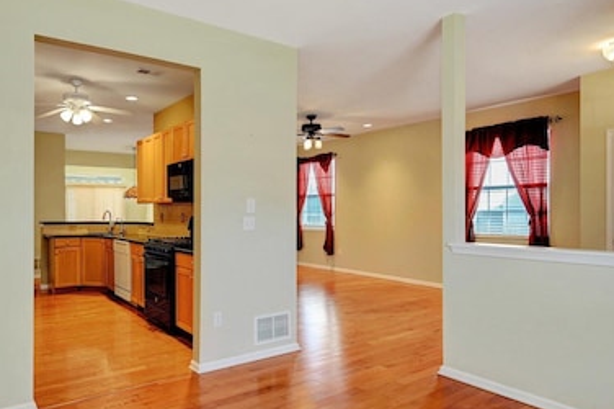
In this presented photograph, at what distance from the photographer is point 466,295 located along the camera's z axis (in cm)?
353

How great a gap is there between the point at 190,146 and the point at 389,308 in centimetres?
332

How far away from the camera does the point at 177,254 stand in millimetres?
4227

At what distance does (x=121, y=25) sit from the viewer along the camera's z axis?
2905 mm

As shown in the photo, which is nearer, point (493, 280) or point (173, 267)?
point (493, 280)

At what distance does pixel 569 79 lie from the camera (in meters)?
5.67

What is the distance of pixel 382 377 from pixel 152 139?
13.4 ft

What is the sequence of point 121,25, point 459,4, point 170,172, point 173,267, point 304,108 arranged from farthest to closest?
point 304,108
point 170,172
point 173,267
point 459,4
point 121,25

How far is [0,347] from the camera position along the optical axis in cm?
231

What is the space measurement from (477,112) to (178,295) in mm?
5424

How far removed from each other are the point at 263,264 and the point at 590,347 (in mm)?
2257

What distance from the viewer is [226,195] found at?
348 cm

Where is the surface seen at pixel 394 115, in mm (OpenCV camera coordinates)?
(1292, -1397, 7258)

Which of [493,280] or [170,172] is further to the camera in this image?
[170,172]

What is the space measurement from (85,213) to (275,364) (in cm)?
952

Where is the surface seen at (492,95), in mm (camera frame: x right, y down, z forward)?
(2356, -1421, 6311)

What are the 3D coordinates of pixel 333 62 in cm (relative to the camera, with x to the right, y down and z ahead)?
(22, -144, 458)

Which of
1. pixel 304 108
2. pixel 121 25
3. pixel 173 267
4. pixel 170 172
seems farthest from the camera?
pixel 304 108

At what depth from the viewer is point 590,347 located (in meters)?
2.96

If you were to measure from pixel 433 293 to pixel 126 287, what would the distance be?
4.62 m

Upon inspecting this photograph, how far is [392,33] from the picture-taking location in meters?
3.96

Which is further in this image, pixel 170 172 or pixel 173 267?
pixel 170 172

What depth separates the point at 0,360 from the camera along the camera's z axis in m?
2.30
